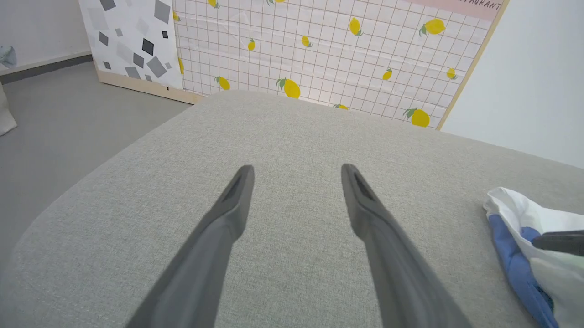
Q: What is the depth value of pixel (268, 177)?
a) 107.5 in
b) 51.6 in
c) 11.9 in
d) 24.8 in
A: c) 11.9 in
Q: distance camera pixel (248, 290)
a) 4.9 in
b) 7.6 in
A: b) 7.6 in
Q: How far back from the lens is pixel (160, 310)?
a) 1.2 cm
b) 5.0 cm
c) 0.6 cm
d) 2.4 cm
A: b) 5.0 cm
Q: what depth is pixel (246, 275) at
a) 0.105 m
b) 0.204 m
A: b) 0.204 m
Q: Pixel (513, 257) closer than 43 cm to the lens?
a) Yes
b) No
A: a) Yes
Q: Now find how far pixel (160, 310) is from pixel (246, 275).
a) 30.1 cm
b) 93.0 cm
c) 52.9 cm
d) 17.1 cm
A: d) 17.1 cm
